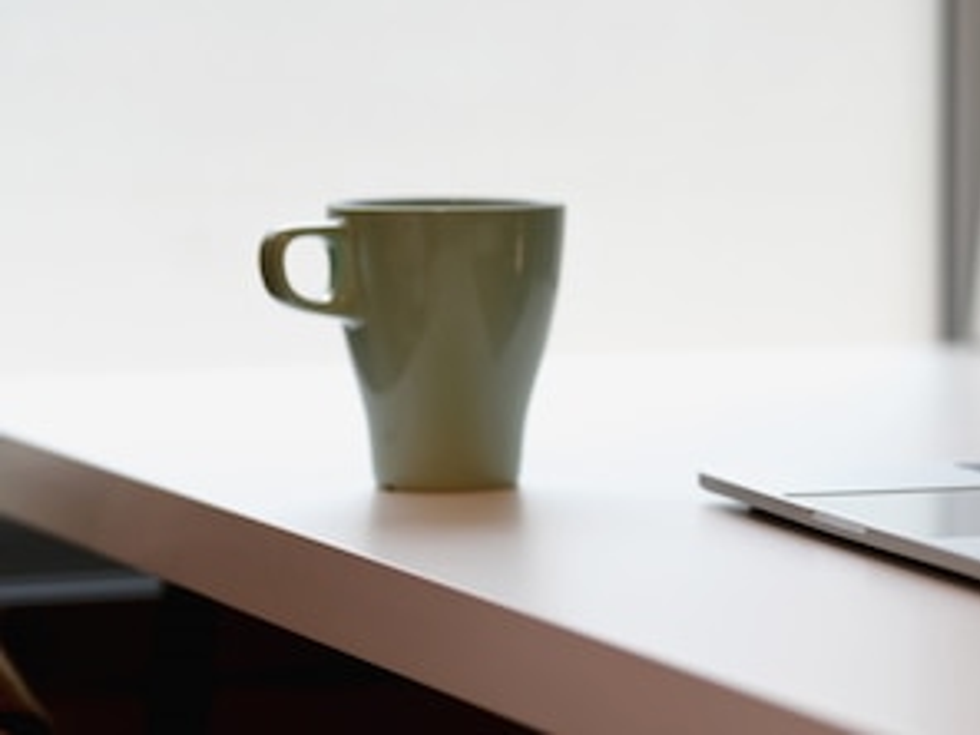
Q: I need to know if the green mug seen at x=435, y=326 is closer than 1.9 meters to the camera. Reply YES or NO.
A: YES.
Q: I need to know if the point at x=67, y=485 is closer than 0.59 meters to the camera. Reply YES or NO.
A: NO.
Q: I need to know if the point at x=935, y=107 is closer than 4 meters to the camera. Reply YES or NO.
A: YES.
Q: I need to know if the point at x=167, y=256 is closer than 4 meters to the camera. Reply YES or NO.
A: YES.
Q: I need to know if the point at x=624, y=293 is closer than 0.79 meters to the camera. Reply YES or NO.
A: NO.
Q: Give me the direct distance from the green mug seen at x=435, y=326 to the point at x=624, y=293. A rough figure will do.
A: About 57 centimeters.
